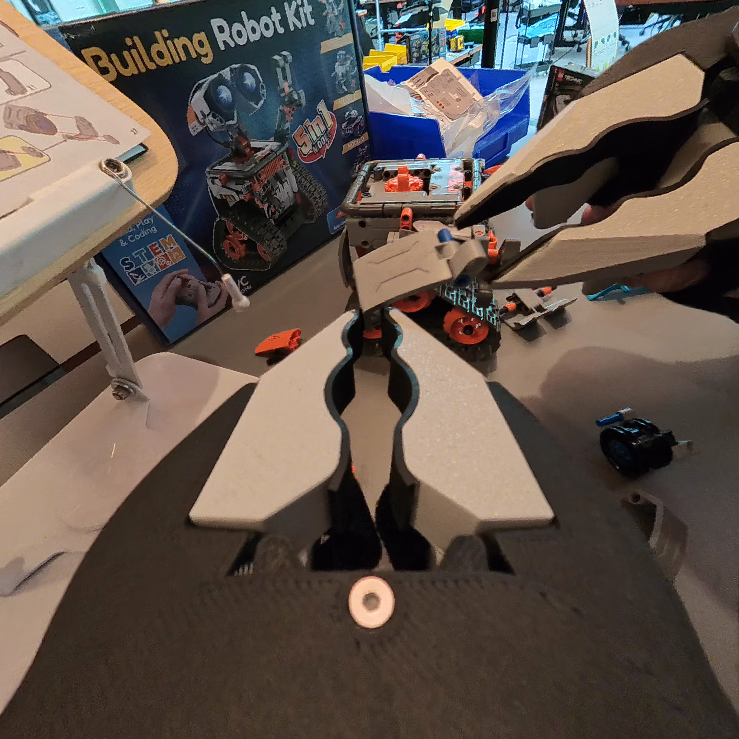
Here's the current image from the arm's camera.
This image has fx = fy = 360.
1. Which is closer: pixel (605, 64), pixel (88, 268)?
pixel (88, 268)
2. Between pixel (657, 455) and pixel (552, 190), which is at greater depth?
pixel (657, 455)
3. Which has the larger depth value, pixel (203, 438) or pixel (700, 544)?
pixel (700, 544)
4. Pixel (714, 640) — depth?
6.8 in
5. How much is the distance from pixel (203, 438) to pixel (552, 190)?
6.5 in
